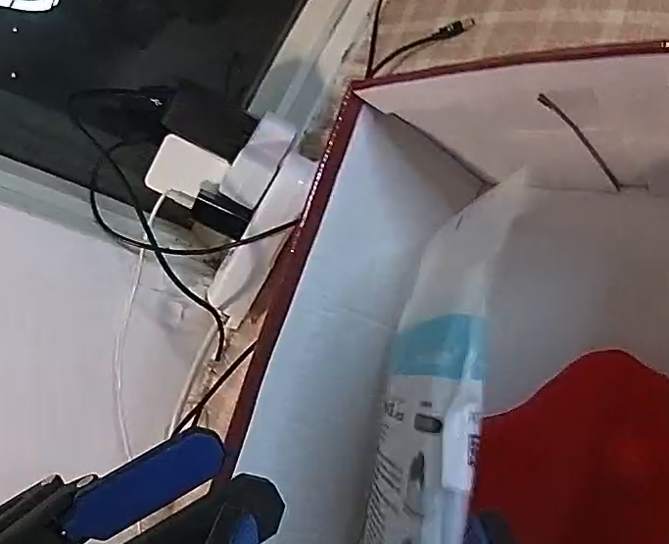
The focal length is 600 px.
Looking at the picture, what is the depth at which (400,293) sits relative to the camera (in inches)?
11.52

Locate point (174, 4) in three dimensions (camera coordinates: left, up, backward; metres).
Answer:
(0.132, 0.227, -0.460)

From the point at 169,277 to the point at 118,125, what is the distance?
0.132 m

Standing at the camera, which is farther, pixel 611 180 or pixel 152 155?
pixel 152 155

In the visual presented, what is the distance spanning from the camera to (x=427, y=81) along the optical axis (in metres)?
0.232

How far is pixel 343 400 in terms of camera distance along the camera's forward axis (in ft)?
0.917

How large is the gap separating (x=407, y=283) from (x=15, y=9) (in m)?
0.363

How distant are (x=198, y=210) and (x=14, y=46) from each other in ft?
0.658

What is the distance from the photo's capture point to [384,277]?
0.286 metres

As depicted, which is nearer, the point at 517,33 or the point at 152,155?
the point at 517,33

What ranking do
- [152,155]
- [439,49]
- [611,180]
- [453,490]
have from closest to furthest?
[453,490]
[611,180]
[439,49]
[152,155]

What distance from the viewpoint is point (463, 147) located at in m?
0.287

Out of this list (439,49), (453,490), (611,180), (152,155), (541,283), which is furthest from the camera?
(152,155)

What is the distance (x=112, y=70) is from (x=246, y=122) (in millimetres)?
126

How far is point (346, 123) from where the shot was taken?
0.264m

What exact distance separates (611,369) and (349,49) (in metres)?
0.381

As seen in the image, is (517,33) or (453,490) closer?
(453,490)

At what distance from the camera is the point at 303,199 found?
16.41 inches

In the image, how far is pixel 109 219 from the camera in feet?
1.424

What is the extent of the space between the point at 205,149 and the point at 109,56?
0.119m

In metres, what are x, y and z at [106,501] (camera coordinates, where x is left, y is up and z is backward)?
(0.075, -0.072, -0.175)

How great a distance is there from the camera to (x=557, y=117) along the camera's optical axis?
22.2cm

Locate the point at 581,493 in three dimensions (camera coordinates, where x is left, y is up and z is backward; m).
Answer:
(-0.081, -0.071, -0.177)
